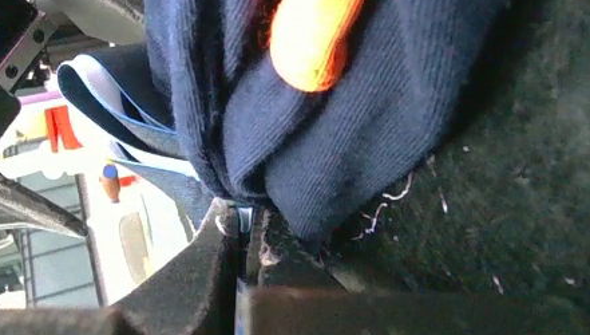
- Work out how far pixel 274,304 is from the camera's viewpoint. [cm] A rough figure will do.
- That's 4 centimeters.
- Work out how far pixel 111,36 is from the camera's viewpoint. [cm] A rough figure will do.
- That's 23 centimeters.
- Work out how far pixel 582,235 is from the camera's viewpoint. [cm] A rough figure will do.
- That's 6 centimeters.
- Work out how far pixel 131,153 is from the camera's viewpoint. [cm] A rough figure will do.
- That's 16 centimeters.
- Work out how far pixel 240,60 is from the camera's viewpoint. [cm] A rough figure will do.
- That's 9 centimeters.
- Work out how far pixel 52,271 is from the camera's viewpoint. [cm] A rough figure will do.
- That's 277 centimeters.
